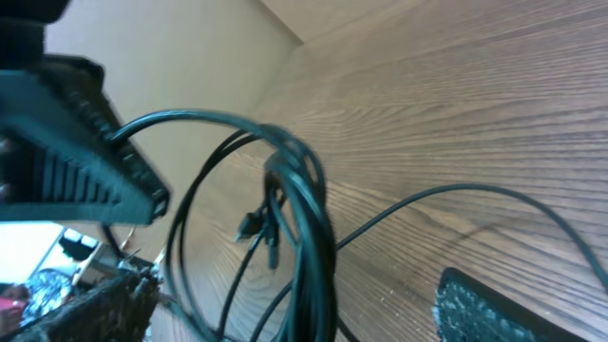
Prompt: Is the camera closer to the spot at pixel x=159, y=23 than to the spot at pixel x=481, y=54?
Response: No

Prompt: Give the depth of the spot at pixel x=264, y=249 relative to the camera. A rough figure will do.
Response: 46 cm

Prompt: How far does the camera sit from the spot at pixel x=414, y=294? A rough figure will do.
Response: 25 cm

Prompt: Of the two, the spot at pixel x=511, y=268 and the spot at pixel x=423, y=134, which is closest to the camera?
Response: The spot at pixel x=511, y=268

